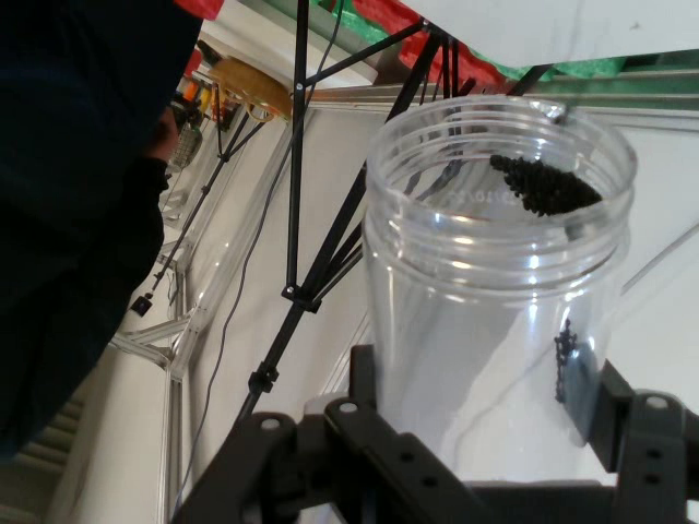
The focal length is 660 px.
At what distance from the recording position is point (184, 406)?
250.3cm

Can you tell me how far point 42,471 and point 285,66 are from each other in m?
3.235

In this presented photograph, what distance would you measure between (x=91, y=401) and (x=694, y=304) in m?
4.341

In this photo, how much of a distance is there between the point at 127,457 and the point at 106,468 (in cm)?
39.5

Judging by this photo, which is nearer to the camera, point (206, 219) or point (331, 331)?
point (331, 331)

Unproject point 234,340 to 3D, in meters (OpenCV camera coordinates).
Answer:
(-0.406, 0.275, 2.338)

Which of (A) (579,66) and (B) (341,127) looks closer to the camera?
(A) (579,66)

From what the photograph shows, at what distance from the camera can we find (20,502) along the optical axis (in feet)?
12.369

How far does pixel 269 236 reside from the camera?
2.567 meters

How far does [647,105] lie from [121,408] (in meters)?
3.073

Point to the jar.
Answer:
(480, 326)

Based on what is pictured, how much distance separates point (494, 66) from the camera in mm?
1038

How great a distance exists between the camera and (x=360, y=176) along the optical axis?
952 mm

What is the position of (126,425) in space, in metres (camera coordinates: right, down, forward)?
(-1.009, 0.739, 3.017)

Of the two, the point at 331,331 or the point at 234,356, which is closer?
the point at 331,331

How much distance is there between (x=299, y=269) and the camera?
2039mm

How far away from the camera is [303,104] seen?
929mm

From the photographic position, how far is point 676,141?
0.794m
